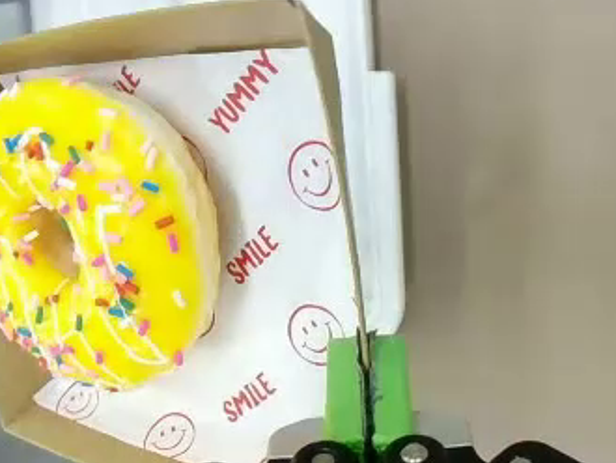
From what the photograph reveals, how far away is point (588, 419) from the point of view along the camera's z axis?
0.400 m

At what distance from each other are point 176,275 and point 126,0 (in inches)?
14.02

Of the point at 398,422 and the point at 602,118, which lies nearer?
the point at 398,422

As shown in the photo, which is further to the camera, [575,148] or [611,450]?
[611,450]

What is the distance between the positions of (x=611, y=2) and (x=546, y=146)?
90 millimetres

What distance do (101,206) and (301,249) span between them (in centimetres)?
5.4

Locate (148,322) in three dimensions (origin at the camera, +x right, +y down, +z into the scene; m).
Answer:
(-0.042, 0.024, 0.176)

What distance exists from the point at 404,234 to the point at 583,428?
0.573 ft

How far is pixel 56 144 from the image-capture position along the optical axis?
0.174m

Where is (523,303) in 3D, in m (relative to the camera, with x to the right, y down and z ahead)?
(0.131, 0.045, 0.399)

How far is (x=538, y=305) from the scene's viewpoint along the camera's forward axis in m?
0.395

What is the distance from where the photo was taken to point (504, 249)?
394 millimetres

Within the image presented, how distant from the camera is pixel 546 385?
0.406 meters

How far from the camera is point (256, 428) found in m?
0.207

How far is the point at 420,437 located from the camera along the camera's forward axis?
11.1cm

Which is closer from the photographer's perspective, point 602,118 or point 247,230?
point 247,230

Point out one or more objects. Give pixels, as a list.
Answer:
- yellow sprinkled donut (86,232)
- brown cardboard tray (308,60)

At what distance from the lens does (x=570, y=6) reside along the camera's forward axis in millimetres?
339
